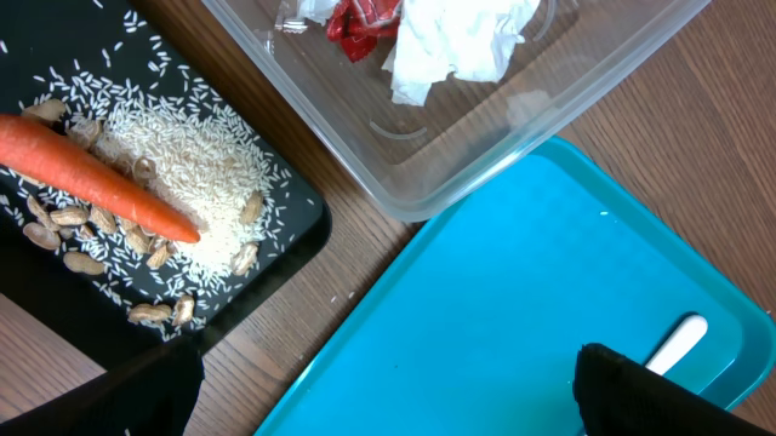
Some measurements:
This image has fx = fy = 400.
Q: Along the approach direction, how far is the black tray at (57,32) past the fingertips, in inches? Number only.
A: 8
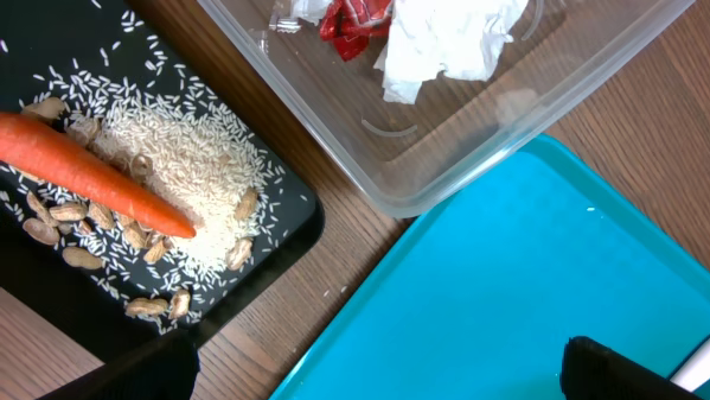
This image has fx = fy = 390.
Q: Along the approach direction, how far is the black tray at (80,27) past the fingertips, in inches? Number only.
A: 8
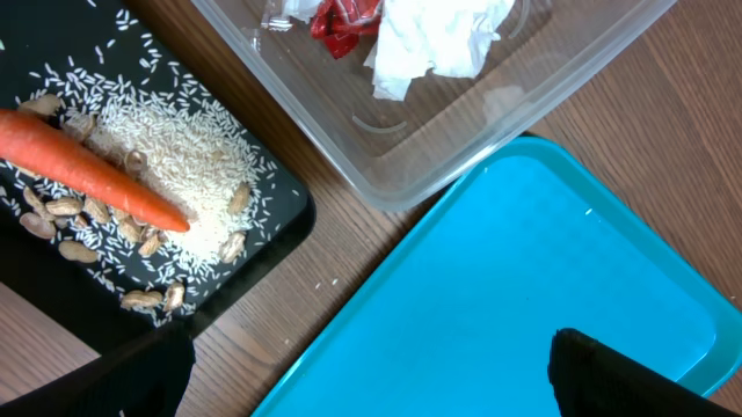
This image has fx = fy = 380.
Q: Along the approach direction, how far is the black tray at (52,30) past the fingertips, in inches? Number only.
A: 8
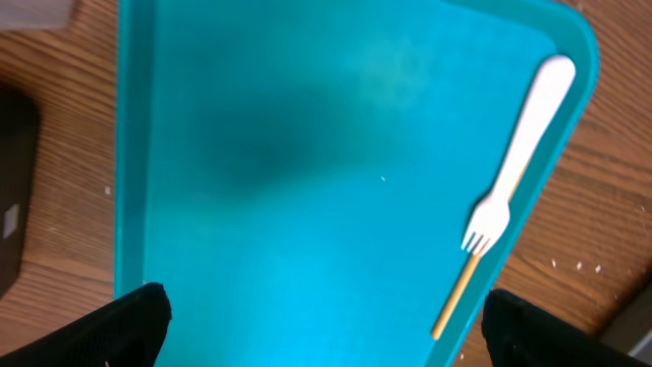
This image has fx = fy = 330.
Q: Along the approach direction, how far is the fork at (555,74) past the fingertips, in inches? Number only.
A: 6
